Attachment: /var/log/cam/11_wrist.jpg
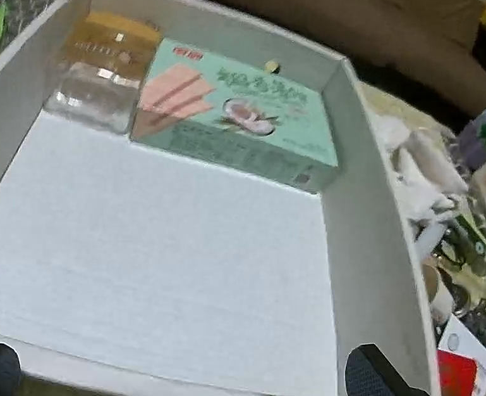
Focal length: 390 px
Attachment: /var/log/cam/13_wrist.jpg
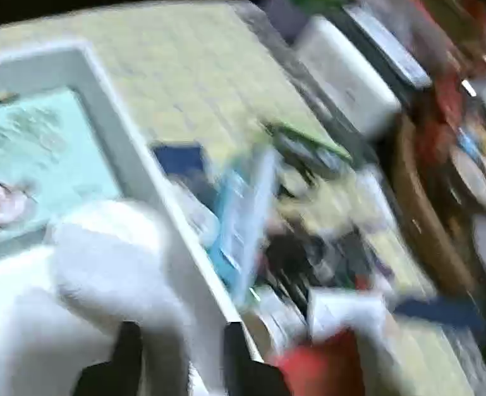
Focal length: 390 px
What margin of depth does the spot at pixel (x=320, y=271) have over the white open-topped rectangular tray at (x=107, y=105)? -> Roughly 63 mm.
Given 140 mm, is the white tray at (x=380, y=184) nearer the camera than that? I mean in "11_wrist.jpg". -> No.
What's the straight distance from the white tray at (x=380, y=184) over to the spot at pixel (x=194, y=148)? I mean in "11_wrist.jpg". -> Roughly 172 mm.
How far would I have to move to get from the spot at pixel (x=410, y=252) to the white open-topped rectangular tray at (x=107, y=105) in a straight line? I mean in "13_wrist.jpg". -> Roughly 395 mm.
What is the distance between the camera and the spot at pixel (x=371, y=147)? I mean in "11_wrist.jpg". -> Roughly 347 mm.
